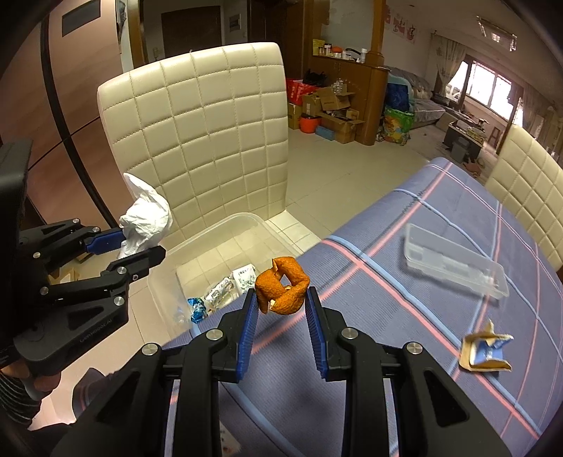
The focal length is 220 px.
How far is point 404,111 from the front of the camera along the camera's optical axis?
1886mm

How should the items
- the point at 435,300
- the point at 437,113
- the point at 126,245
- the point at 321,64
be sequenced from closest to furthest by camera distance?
the point at 126,245 < the point at 435,300 < the point at 321,64 < the point at 437,113

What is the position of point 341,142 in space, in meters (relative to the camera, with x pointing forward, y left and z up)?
(1.985, -0.608, 0.987)

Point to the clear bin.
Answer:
[225,232]

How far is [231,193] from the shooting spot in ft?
1.70

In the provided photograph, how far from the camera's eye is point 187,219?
1.562 feet

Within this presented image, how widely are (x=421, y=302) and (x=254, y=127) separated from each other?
0.45 metres

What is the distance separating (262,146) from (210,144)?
0.13 metres

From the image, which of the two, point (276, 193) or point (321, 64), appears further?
point (321, 64)

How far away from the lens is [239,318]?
0.289 feet

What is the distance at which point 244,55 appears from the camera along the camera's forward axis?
0.31 m

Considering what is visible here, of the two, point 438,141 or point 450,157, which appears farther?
point 438,141

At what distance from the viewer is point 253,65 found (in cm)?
33.3

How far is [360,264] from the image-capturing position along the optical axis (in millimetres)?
207

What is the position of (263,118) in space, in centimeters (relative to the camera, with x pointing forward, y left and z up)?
(42.4, 4.0, 26.6)

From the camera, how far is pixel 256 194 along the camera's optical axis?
567mm

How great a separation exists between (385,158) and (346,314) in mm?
2104

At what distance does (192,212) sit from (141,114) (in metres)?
0.26
